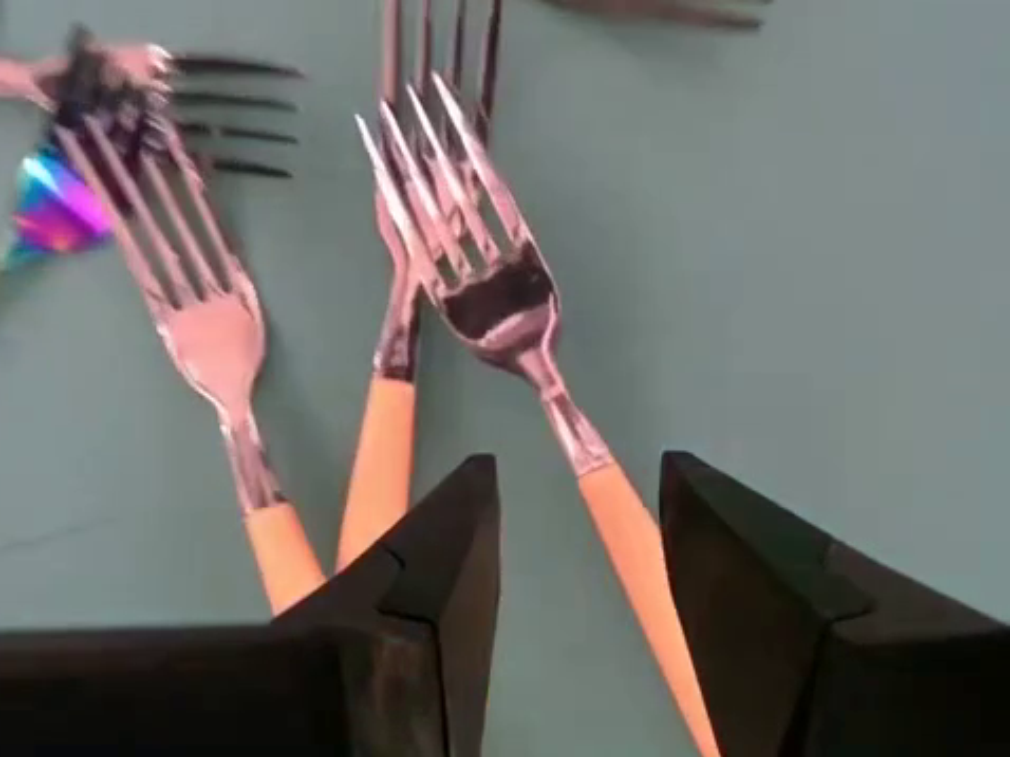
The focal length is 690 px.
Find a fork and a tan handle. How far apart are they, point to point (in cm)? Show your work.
Fork: at (203, 297), depth: about 15.4 cm
Tan handle: at (383, 466), depth: about 15.0 cm
Gap in the image plane: about 5.6 cm
Depth gap = 15.4 - 15.0 = 0.4 cm
Total distance = sqrt(gap in the image plane^2 + depth gap^2) = sqrt(5.6^2 + 0.4^2) = 5.6 cm
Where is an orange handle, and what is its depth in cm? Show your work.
Pixel: (288, 563)
Opposite edges: (258, 565), (308, 548)
Size in the image = sqrt((308 - 258)^2 + (565 - 548)^2) = 53 px
True size: about 1.1 cm
Distance from the camera = focal length * true size / size in the image = 690 * 1.1 / 53 = 14.3 cm
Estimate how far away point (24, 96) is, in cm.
15.1
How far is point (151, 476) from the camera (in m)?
0.167
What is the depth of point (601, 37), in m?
0.142
